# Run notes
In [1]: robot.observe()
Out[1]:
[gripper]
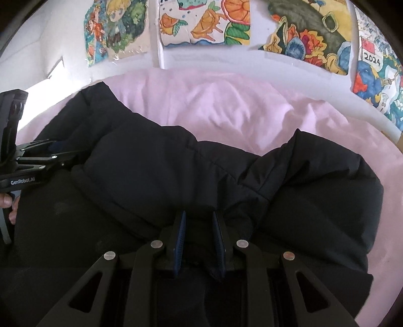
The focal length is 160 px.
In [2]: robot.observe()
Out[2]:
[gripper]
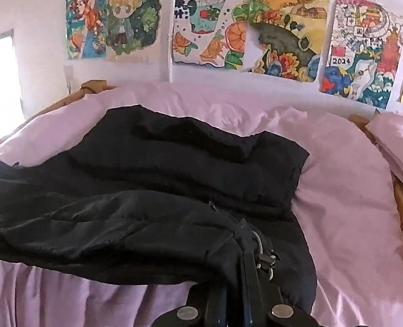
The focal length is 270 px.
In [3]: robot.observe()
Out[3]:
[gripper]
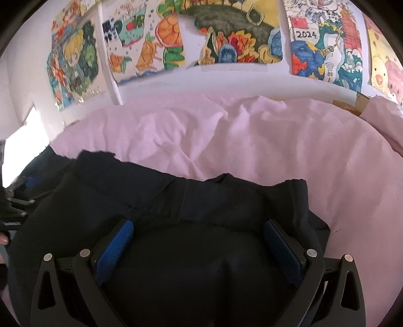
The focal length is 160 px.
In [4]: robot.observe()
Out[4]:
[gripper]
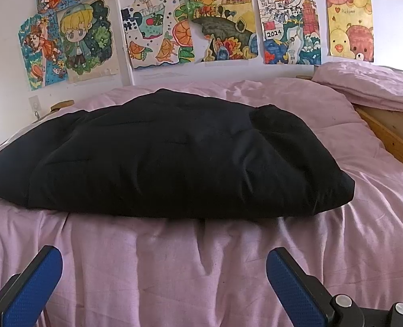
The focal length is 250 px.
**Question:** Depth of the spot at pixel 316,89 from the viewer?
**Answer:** 0.649 m.

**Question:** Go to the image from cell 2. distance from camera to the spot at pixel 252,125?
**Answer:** 0.761 m.

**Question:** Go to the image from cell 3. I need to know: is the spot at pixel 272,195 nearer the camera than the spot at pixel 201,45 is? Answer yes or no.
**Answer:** Yes.

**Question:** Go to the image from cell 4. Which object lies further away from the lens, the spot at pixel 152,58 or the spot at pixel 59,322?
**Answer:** The spot at pixel 152,58.

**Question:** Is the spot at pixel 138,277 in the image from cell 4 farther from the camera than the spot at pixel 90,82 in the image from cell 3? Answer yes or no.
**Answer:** No.

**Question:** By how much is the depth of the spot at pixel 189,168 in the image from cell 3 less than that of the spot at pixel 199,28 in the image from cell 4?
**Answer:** 0.653 m.

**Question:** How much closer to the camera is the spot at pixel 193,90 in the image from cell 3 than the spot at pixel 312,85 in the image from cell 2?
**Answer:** 0.444 m.

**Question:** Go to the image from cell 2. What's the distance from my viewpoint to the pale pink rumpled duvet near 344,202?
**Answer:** 0.464 m.

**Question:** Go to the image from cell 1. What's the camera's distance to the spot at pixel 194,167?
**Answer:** 0.121 m.

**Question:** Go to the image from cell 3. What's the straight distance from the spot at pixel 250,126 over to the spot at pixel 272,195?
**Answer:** 0.164 m.

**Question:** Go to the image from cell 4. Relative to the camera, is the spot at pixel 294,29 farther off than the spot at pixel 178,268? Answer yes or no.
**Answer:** Yes.

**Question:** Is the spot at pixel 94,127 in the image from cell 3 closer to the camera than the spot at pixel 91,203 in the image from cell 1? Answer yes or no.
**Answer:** No.

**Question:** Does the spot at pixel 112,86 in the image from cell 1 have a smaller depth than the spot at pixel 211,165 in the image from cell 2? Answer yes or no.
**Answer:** Yes.

